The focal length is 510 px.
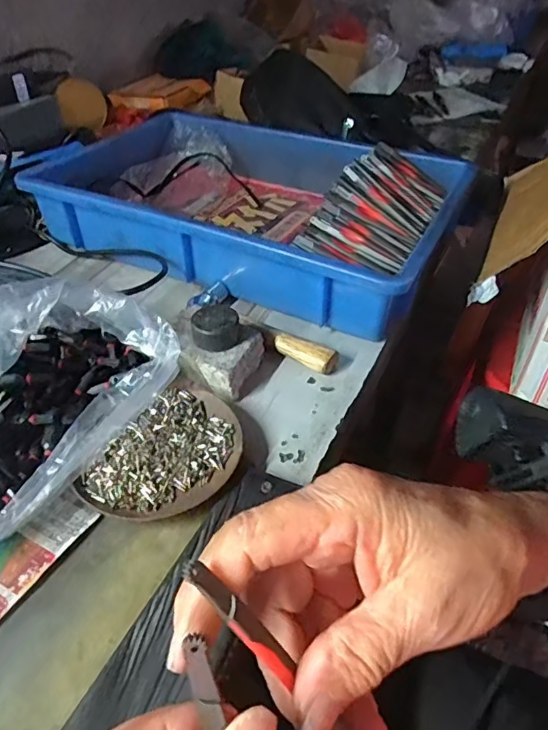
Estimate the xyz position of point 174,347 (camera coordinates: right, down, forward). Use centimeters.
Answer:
(-7.8, -1.4, 40.3)

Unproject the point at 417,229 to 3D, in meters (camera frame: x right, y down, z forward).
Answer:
(0.146, -0.138, 0.525)

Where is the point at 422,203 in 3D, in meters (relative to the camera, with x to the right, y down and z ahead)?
(0.166, -0.181, 0.575)

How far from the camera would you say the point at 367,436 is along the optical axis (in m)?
1.180

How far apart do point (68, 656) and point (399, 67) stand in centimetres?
90.3

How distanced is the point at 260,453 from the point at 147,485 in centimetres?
8.0

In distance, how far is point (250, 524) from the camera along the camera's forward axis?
165 mm

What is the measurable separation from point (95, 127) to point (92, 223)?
0.980ft

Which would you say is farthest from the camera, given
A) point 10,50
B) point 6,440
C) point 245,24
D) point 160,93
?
point 245,24

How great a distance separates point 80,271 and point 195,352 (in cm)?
22.7

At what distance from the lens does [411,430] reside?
1201mm

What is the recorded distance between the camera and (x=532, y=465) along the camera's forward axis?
0.737ft

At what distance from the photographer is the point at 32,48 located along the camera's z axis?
0.740 meters

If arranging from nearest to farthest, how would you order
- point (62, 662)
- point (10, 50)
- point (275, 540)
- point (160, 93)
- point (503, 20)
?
point (275, 540) → point (62, 662) → point (10, 50) → point (160, 93) → point (503, 20)

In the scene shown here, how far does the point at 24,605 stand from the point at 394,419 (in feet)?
3.297

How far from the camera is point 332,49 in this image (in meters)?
1.082

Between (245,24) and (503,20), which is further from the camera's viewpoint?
(503,20)

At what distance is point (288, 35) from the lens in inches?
46.40

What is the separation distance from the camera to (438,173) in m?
0.612

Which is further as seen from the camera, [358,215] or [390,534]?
[358,215]

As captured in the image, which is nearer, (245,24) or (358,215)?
(358,215)

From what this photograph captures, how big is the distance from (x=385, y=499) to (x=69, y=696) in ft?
0.660

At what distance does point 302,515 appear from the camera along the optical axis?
16.6 cm
